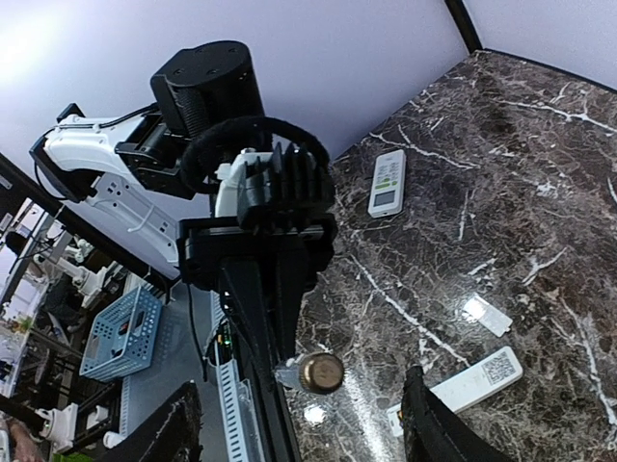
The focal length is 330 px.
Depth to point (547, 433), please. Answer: 21.0 centimetres.
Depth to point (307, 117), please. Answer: 67.6 centimetres.
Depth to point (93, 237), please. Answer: 69.3 centimetres.
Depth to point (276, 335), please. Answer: 17.8 centimetres.
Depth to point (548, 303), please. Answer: 28.3 centimetres.
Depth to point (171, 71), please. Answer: 18.4 centimetres.
